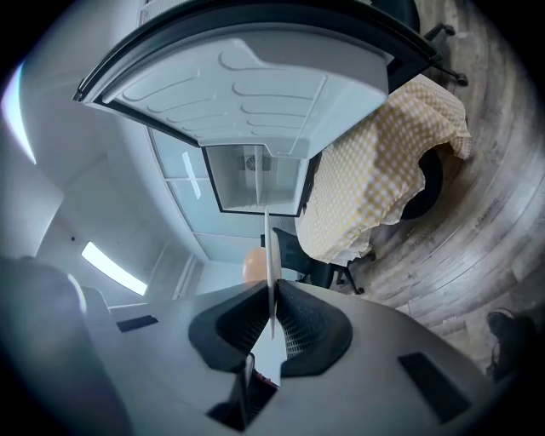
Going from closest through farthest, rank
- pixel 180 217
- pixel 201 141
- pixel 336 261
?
1. pixel 201 141
2. pixel 336 261
3. pixel 180 217

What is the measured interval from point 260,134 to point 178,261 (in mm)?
3605

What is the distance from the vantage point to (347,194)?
287 millimetres

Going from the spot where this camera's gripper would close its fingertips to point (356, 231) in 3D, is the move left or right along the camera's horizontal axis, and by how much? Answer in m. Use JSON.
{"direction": "right", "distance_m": 0.207}

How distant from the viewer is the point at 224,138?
1.168 feet

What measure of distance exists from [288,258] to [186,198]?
163.8cm

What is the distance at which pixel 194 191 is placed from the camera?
5.076ft

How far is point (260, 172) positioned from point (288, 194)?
231 millimetres

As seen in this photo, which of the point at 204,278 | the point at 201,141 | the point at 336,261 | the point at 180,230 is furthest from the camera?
the point at 204,278

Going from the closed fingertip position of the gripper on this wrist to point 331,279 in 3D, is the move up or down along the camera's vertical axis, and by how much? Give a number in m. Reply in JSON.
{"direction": "down", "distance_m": 0.462}

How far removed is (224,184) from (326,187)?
1.684 feet

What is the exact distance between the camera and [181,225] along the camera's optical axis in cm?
204.9

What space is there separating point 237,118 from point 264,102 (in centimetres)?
9.0

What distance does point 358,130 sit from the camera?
0.729ft

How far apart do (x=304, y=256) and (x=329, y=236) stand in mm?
1188

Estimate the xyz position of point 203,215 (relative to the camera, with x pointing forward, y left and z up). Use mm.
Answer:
(1856, 1088, 45)

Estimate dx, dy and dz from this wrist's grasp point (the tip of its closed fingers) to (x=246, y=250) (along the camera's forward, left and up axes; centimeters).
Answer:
(238.4, 52.4, -60.1)

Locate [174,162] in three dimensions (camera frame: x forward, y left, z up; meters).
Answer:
(1.256, 1.191, 0.671)

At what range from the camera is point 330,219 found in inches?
14.63

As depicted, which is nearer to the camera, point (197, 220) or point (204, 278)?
point (197, 220)

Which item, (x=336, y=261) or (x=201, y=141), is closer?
(x=201, y=141)

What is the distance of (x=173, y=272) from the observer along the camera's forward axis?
8.506 ft

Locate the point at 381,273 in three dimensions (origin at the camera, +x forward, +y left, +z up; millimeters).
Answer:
(820, -878, -455)

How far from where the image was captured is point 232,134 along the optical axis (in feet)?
1.105

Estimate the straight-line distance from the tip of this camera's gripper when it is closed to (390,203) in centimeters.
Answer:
27.8

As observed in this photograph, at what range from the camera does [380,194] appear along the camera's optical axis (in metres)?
0.211

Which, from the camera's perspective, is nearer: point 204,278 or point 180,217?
point 180,217
